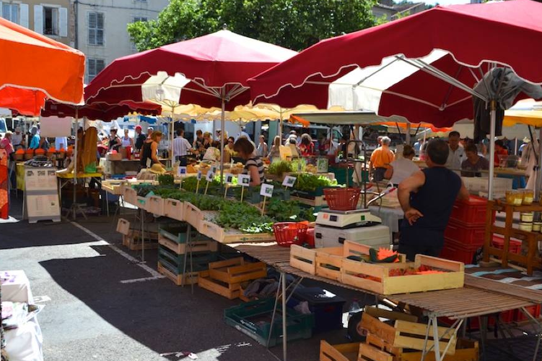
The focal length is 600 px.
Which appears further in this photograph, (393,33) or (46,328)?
(46,328)

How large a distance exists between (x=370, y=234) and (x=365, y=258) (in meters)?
0.93

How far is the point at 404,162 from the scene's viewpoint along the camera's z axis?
1005cm

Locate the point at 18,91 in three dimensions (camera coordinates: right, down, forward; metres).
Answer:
(-2.52, -0.89, 5.94)

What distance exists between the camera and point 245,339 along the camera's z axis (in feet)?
19.2

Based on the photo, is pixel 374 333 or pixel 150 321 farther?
pixel 150 321

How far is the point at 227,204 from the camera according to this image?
7222 mm

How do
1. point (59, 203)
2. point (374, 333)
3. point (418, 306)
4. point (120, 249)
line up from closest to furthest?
point (418, 306) < point (374, 333) < point (120, 249) < point (59, 203)

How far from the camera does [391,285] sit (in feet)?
13.7

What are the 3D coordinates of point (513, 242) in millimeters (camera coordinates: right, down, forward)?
(2271, 577, 5632)

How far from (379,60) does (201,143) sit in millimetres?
19992

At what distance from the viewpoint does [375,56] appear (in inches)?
191

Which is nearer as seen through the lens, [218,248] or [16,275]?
[16,275]

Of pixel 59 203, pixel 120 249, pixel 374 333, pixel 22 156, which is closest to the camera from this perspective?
pixel 374 333

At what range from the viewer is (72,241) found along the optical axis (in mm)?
10389

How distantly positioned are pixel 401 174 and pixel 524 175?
17.5 feet

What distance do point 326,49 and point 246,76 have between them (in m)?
2.47

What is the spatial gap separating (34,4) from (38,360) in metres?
39.3

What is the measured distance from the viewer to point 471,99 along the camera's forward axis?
26.4ft

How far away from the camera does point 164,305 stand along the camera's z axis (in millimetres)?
6830

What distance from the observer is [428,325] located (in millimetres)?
4024

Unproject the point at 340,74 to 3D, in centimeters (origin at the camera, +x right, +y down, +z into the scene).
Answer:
(67, -102, 580)

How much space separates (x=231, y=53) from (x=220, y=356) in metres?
4.30
